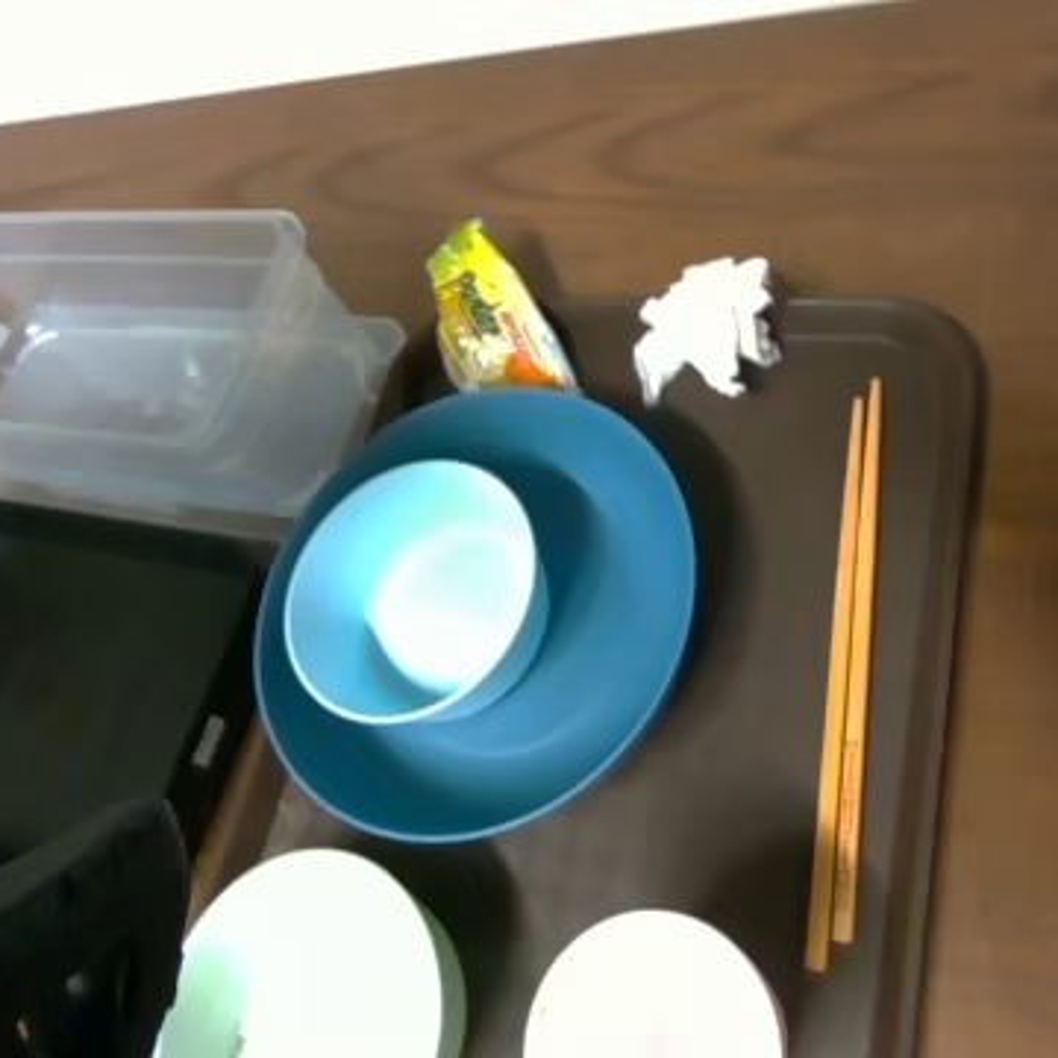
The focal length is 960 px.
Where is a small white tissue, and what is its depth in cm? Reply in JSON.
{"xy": [709, 333], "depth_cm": 44.7}
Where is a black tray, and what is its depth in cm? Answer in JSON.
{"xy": [683, 839], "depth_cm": 37.9}
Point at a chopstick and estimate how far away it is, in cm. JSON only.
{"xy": [853, 471], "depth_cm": 42.4}
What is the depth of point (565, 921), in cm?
37.7
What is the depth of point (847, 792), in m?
0.37
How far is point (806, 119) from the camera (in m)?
0.53
